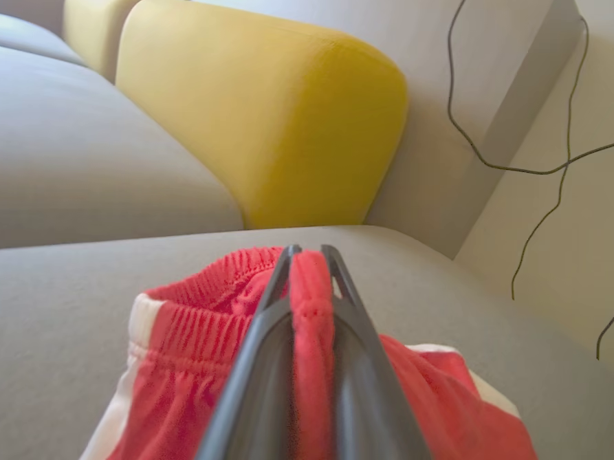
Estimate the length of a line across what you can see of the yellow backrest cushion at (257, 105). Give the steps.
Physical span ≈ 39.1 cm
Endpoints: (238, 201), (275, 18)
Apparent span = sqrt((275 - 238)^2 + (201 - 18)^2) = 187 px
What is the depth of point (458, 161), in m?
0.698
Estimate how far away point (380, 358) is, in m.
0.067
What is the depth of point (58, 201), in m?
0.434
